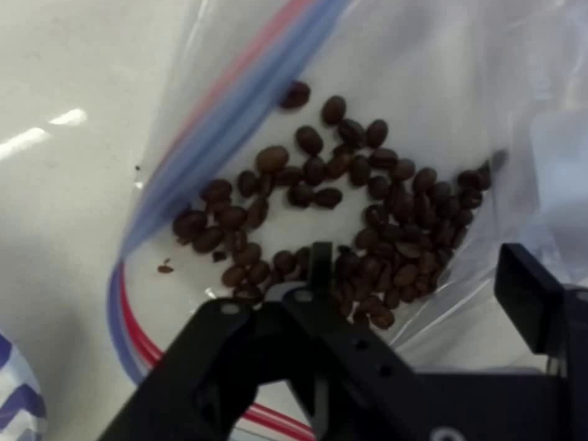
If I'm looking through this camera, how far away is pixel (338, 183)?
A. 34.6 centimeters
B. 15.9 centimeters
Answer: B. 15.9 centimeters
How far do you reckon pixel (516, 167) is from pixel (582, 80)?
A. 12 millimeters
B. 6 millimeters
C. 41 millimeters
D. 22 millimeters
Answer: C. 41 millimeters
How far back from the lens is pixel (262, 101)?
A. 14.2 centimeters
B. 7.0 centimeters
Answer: A. 14.2 centimeters
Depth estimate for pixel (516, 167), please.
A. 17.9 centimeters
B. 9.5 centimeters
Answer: A. 17.9 centimeters
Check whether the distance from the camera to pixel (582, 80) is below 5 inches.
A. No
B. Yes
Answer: A. No
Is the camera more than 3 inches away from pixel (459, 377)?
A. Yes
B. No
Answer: A. Yes
